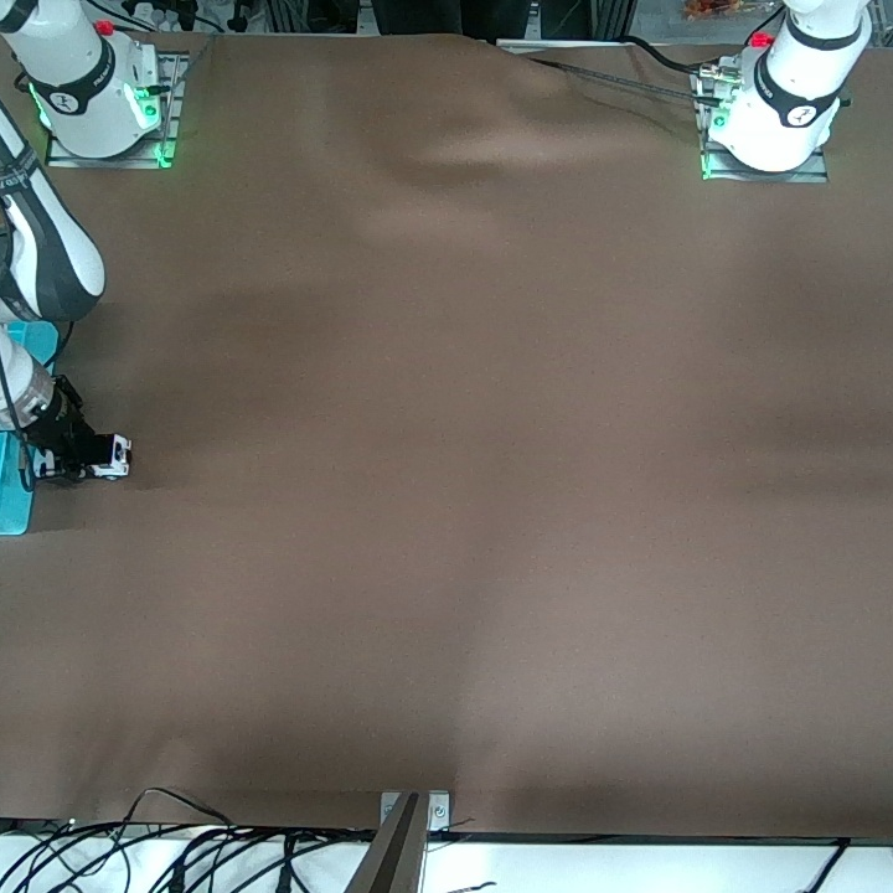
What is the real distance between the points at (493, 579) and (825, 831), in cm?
48.7
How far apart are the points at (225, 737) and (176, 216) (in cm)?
75.1
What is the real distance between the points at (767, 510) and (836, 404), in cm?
19.0
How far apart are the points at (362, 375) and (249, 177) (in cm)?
37.6
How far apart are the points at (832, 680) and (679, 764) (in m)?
0.224
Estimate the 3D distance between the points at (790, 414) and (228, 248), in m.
0.841
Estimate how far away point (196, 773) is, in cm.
97.2
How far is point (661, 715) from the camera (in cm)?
99.5
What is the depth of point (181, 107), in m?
1.284
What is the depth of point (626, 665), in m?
1.012
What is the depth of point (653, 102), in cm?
128.4
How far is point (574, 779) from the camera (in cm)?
96.9
